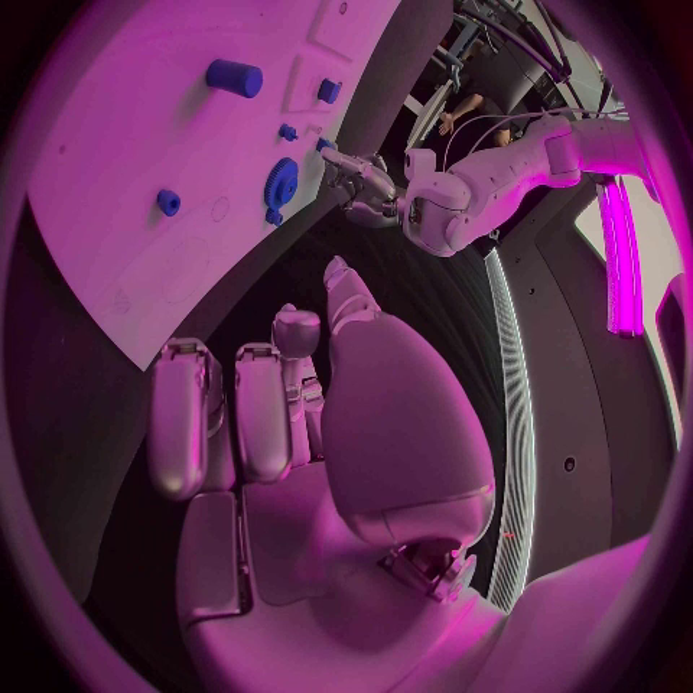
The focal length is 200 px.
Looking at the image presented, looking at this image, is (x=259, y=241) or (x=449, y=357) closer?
(x=259, y=241)

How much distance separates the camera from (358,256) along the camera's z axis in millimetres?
824

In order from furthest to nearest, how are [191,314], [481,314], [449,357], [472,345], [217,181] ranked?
[481,314]
[472,345]
[449,357]
[191,314]
[217,181]

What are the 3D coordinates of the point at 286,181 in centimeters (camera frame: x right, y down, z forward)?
(-6.8, -16.6, 20.5)

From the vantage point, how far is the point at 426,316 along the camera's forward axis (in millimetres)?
936

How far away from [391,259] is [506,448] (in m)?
1.263

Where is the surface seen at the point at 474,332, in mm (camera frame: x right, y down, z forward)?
(960, -78, 1214)

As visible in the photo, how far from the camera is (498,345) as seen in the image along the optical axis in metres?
1.471

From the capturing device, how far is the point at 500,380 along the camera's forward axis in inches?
48.94

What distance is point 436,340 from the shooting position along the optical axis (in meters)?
0.909

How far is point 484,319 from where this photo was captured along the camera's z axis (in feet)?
4.733

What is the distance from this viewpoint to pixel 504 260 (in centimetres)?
202.3

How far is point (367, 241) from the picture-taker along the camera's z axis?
0.908 meters

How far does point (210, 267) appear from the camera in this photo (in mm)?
191

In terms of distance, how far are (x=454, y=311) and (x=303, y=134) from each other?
1227 mm

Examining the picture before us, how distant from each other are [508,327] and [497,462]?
1.199 meters

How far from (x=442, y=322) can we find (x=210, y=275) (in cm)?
108.1

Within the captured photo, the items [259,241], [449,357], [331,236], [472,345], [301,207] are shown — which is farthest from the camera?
[472,345]

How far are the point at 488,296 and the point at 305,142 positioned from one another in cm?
236.0

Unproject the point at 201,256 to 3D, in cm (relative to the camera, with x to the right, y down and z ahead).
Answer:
(-14.8, -7.6, 16.6)

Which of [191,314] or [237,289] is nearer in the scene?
[191,314]

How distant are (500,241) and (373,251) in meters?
2.847
